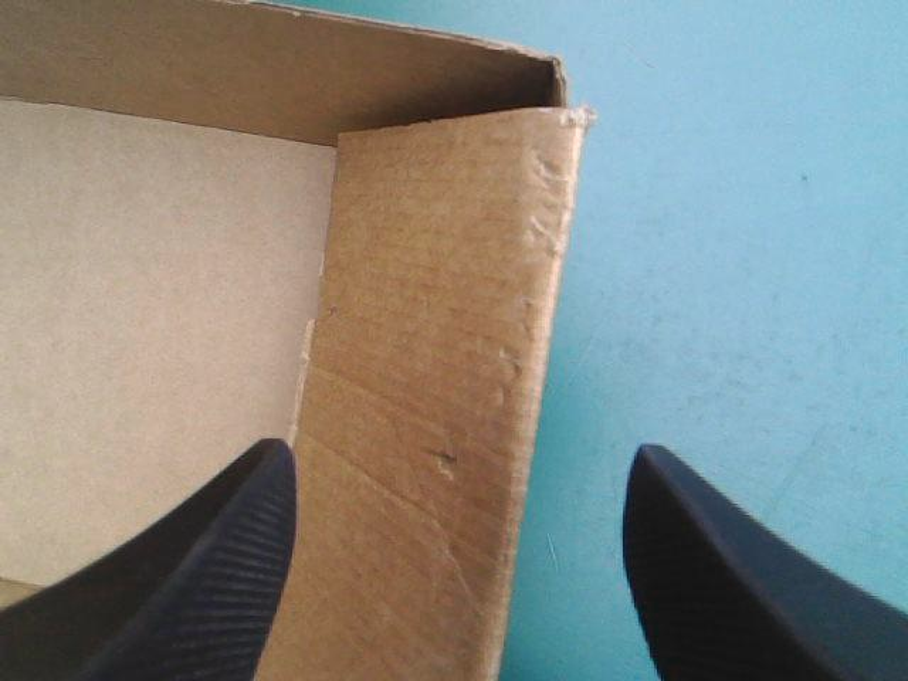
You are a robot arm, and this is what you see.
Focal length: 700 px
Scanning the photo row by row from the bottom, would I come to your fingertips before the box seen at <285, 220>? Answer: yes
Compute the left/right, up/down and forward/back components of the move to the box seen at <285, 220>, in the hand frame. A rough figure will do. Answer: left by 6cm; up by 1cm; forward by 15cm
